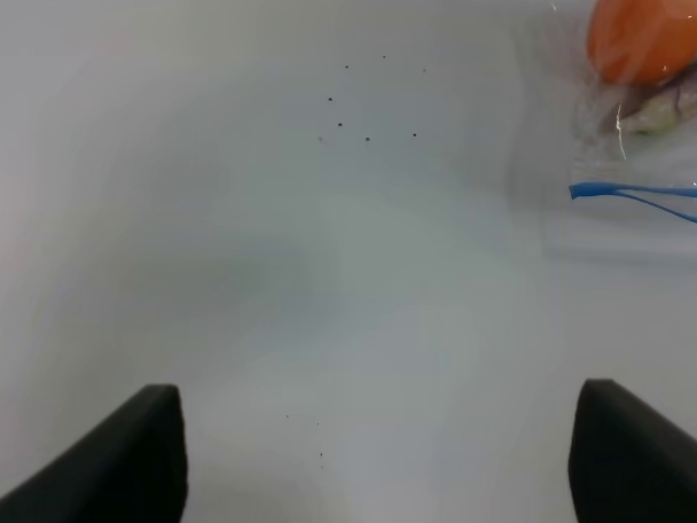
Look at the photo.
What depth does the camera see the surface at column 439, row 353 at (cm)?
42.3 centimeters
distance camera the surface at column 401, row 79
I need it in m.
0.485 meters
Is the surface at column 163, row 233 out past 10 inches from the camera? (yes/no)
yes
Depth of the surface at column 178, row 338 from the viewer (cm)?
42.2 centimeters
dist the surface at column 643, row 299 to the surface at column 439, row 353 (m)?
0.135 meters
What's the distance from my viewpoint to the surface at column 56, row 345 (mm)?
420 millimeters
